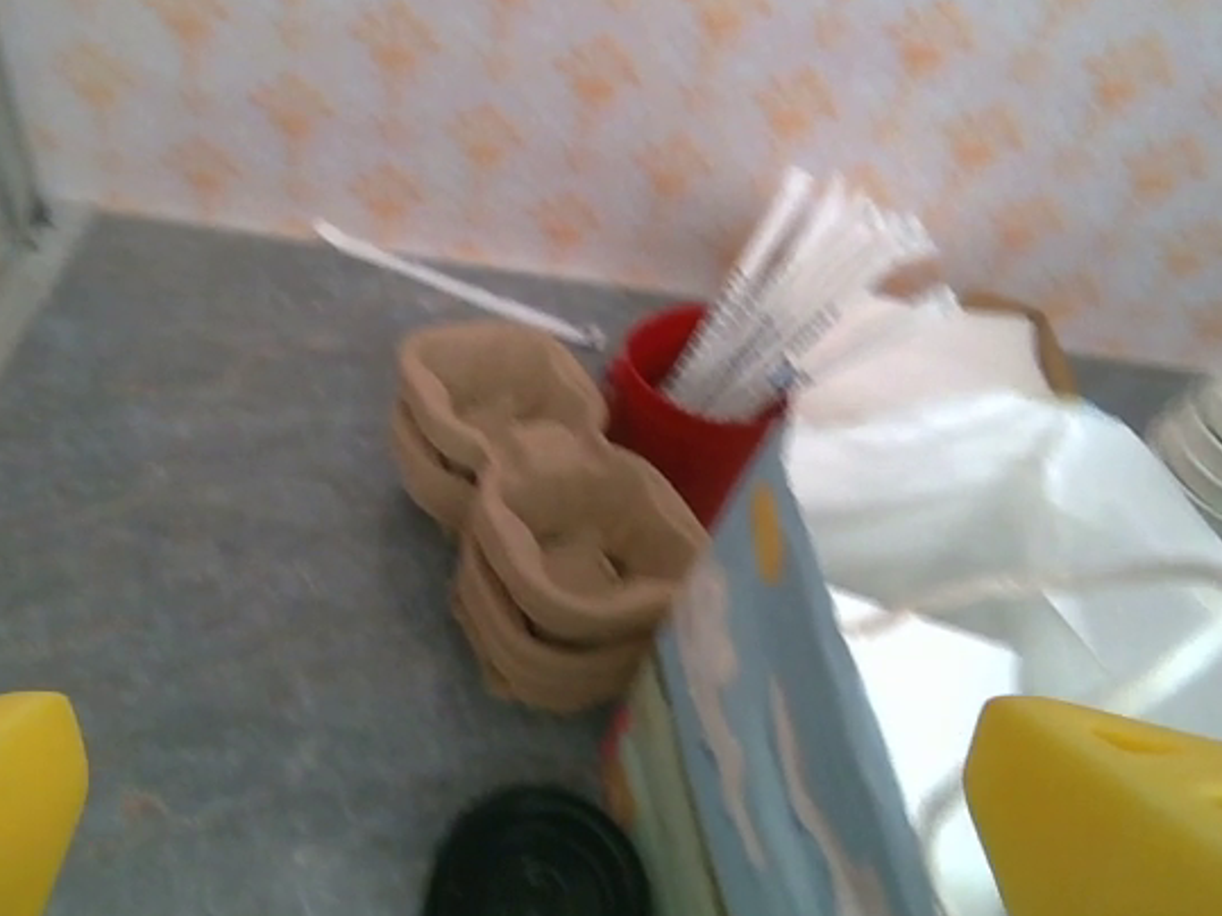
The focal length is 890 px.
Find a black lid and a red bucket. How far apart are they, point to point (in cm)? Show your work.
Black lid: pixel (536, 871), depth ≈ 37.7 cm
Red bucket: pixel (701, 452), depth ≈ 48.8 cm
Difference in the image plane ≈ 19.6 cm
Depth difference = 48.8 - 37.7 = 11.1 cm
Straight-line distance = sqrt(difference in the image plane^2 + depth difference^2) = sqrt(19.6^2 + 11.1^2) = 22.5 cm
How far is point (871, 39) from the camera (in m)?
0.60
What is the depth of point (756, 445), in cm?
49.4
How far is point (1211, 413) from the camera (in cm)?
48.1
